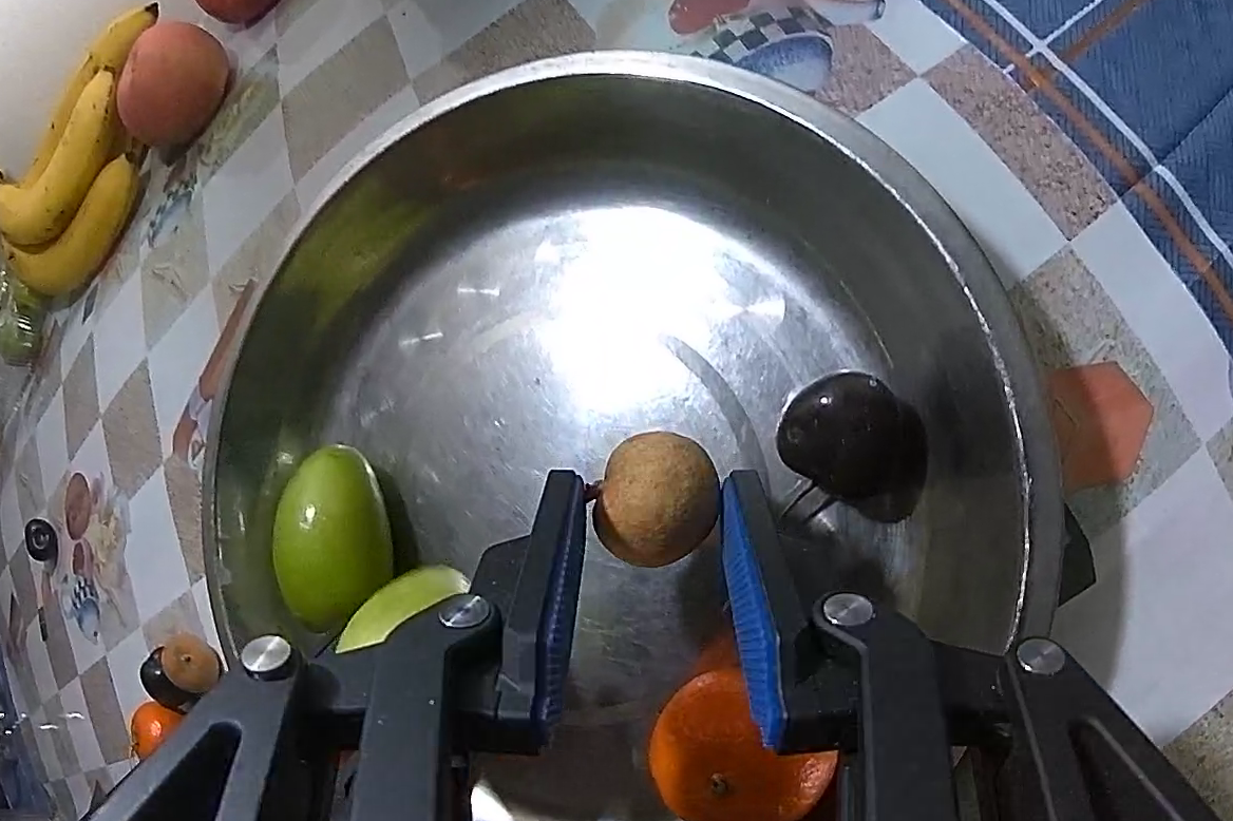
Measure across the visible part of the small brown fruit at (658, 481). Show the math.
Actual size ~ 2.7 cm
Opposite edges: (650, 568), (664, 430)
Size in the image = sqrt((664 - 650)**2 + (568 - 430)**2) = 139 px
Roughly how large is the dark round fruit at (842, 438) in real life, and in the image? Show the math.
Actual size ~ 2.6 cm
Opposite edges: (818, 487), (873, 377)
Size in the image = sqrt((873 - 818)**2 + (487 - 377)**2) = 123 px
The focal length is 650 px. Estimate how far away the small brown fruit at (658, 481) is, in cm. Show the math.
Depth = focal length * actual size / size in the image = 650 * 2.7 / 139 = 12.6 cm
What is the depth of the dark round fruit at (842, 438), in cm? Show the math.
Depth = focal length * actual size / size in the image = 650 * 2.6 / 123 = 13.7 cm
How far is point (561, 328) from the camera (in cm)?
18.0
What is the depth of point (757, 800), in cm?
10.1
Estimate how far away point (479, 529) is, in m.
0.174
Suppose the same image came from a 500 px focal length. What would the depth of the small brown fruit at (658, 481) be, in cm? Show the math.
Depth = focal length * actual size / size in the image = 500 * 2.7 / 139 = 9.7 cm
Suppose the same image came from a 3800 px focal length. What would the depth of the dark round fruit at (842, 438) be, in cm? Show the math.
Depth = focal length * actual size / size in the image = 3800 * 2.6 / 123 = 80.3 cm
